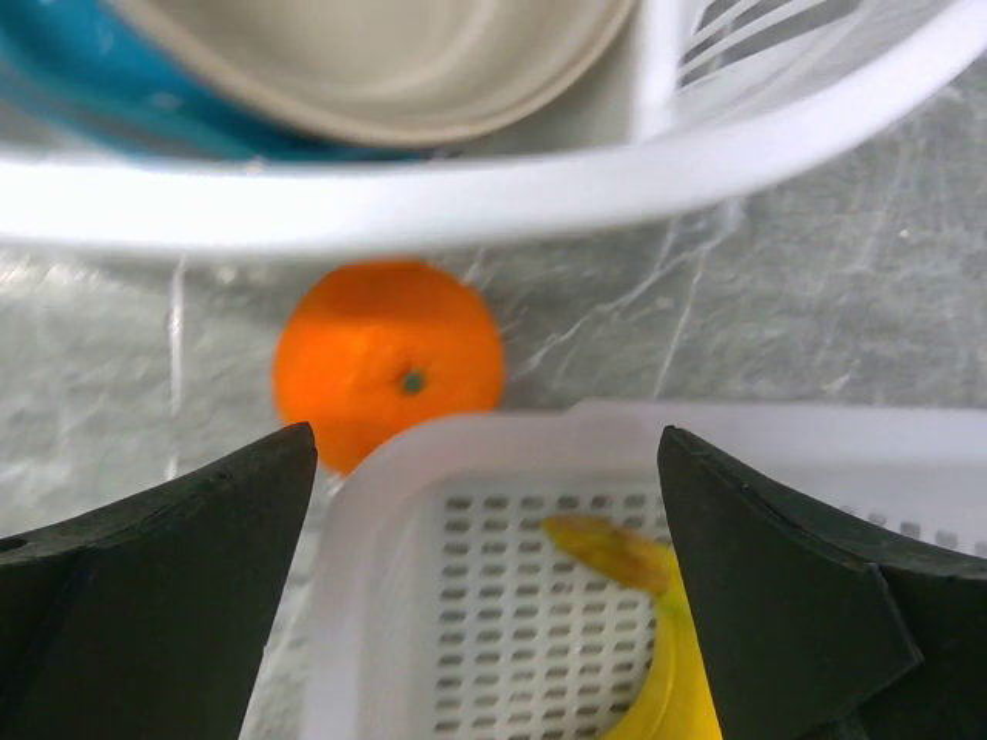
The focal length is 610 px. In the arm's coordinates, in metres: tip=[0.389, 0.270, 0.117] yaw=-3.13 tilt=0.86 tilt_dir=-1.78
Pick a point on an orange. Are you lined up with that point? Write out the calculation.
Orange: pixel (389, 347)
Going straight down, the gripper lands at: (483, 442)
Gap right in the picture ≈ -0.021 m
Gap up in the picture ≈ 0.023 m
Picture right, in the arm's axes = (cos(yaw), sin(yaw)) = (cos(-3.13), sin(-3.13)) = (-1.000, -0.012)
Picture up, in the arm's axes = (-sin(yaw), cos(yaw)) = (0.012, -1.000)
Move = gap right × picture right + gap up × picture up = -0.021 × (-1.000, -0.012) + 0.023 × (0.012, -1.000) = (0.021, -0.023) m
New position = tip + move = (0.389, 0.270) + (0.021, -0.023) = (0.410, 0.247) m
Length of the move = √(0.021² + (-0.023)²) = 0.031 m
Lined up (within 0.02 m)? 0.031 ≥ 0.02, so no
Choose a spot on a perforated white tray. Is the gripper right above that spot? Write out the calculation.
Perforated white tray: pixel (460, 631)
Going straight down, the gripper lands at: (483, 442)
Gap right in the picture ≈ 0.010 m (measured in the arm's xy plane; from this camera angle, the point appears left of the landing spot)
Gap up in the picture ≈ -0.098 m
Picture right, in the arm's axes = (cos(yaw), sin(yaw)) = (cos(-3.13), sin(-3.13)) = (-1.000, -0.012)
Picture up, in the arm's axes = (-sin(yaw), cos(yaw)) = (0.012, -1.000)
Move = gap right × picture right + gap up × picture up = 0.010 × (-1.000, -0.012) + (-0.098) × (0.012, -1.000) = (-0.011, 0.098) m
New position = tip + move = (0.389, 0.270) + (-0.011, 0.098) = (0.378, 0.368) m
Length of the move = √((-0.011)² + 0.098²) = 0.099 m
Lined up (within 0.02 m)? 0.099 ≥ 0.02, so no
